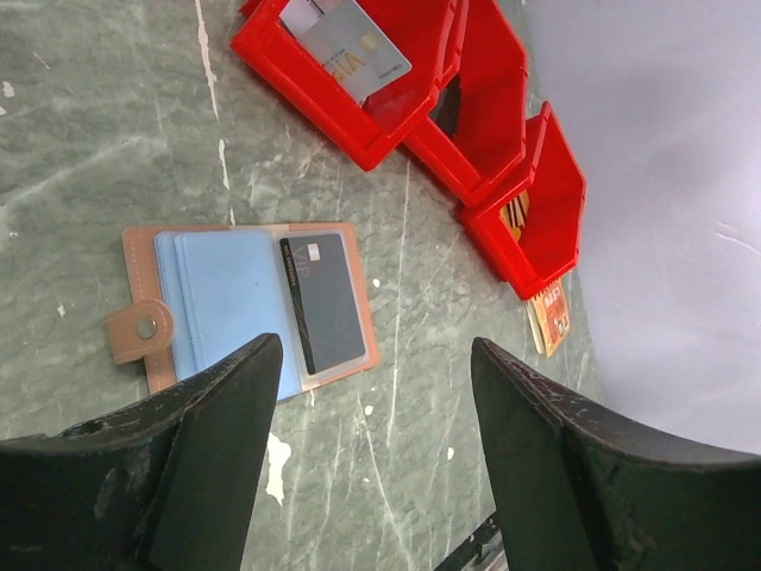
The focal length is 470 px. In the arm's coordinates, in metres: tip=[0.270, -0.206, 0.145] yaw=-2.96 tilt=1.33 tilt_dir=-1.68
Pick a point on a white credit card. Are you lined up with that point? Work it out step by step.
White credit card: pixel (345, 41)
Going straight down, the gripper lands at: (184, 381)
Offset right in the image ≈ 0.033 m
Offset up in the image ≈ 0.194 m
Image right, in the arm's axes = (cos(yaw), sin(yaw)) = (cos(-2.96), sin(-2.96)) = (-0.984, -0.181)
Image up, in the arm's axes = (-sin(yaw), cos(yaw)) = (0.181, -0.984)
Move = offset right * image right + offset up * image up = 0.033 * (-0.984, -0.181) + 0.194 * (0.181, -0.984) = (0.003, -0.197) m
New position = tip + move = (0.270, -0.206) + (0.003, -0.197) = (0.273, -0.403) m
Distance to move = sqrt(0.003^2 + (-0.197)^2) = 0.197 m
Lined up (within 0.02 m)? 0.197 >= 0.02, so no
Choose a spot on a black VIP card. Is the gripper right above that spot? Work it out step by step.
Black VIP card: pixel (313, 256)
Going straight down, the gripper lands at: (184, 381)
Offset right in the image ≈ 0.067 m
Offset up in the image ≈ 0.085 m
Image right, in the arm's axes = (cos(yaw), sin(yaw)) = (cos(-2.96), sin(-2.96)) = (-0.984, -0.181)
Image up, in the arm's axes = (-sin(yaw), cos(yaw)) = (0.181, -0.984)
Move = offset right * image right + offset up * image up = 0.067 * (-0.984, -0.181) + 0.085 * (0.181, -0.984) = (-0.051, -0.096) m
New position = tip + move = (0.270, -0.206) + (-0.051, -0.096) = (0.219, -0.302) m
Distance to move = sqrt((-0.051)^2 + (-0.096)^2) = 0.109 m
Lined up (within 0.02 m)? 0.109 >= 0.02, so no
